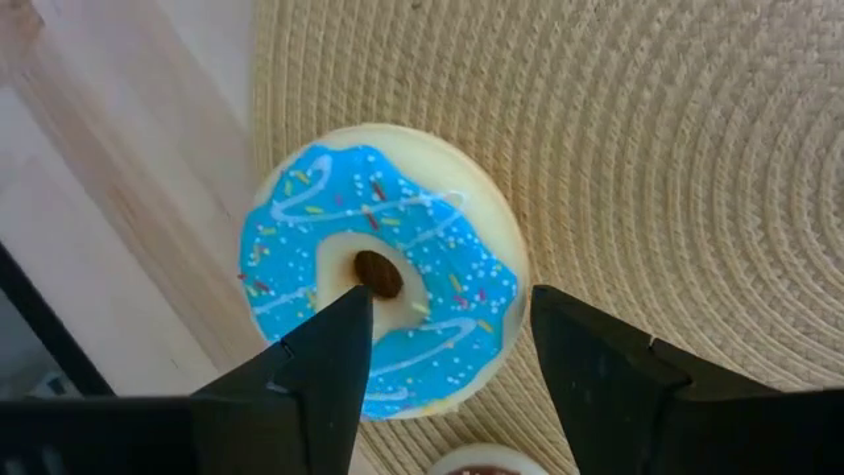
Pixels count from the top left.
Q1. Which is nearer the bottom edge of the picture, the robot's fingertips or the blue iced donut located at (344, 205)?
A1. The robot's fingertips.

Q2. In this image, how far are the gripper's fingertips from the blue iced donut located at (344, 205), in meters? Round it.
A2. 0.04 m.

